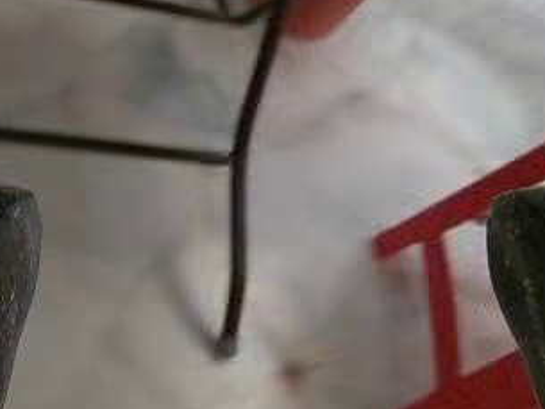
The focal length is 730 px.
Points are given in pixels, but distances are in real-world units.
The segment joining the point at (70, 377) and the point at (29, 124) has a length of 13.0 inches.
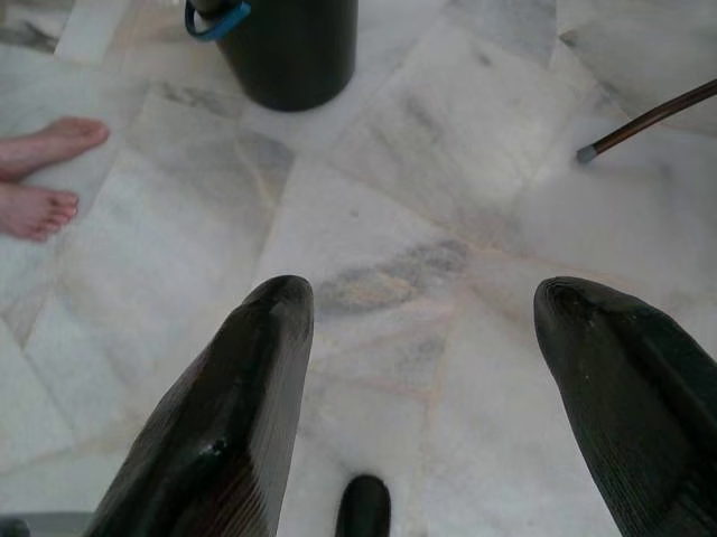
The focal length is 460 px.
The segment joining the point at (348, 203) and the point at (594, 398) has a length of 28.0 inches.
